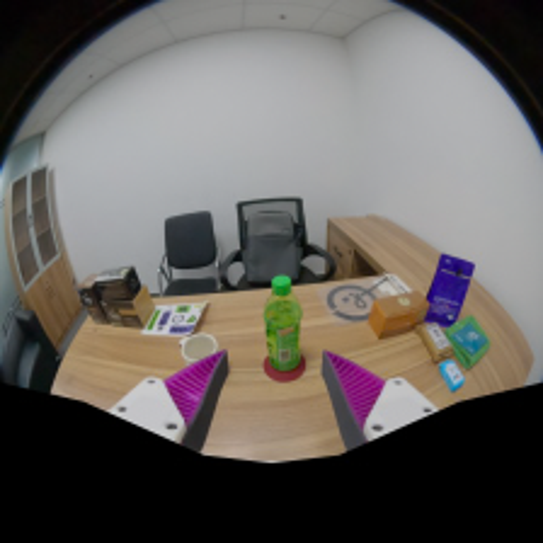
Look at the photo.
[request] Claim one: the green bottle @ <282, 326> sits left of the book. Claim two: the green bottle @ <282, 326> sits right of the book. Which claim is false, the second claim or the first claim?
[reply] the first claim
[request] From the camera's viewpoint, should the green bottle @ <282, 326> be moved left or right to close the sideways gap to the book?
[reply] left
[request] Which direction, left or right, would a camera pan that heads toward the round tin @ <355, 301>?
[reply] right
[request] To push the round tin @ <355, 301> off the nearer of the photo's left and right edges, which side of it do I poke, right or left?
[reply] left
[request] Were both items moved onto the same ray from the camera without changing their distances, which would be the occluded one, the book or the green bottle @ <282, 326>?
[reply] the book
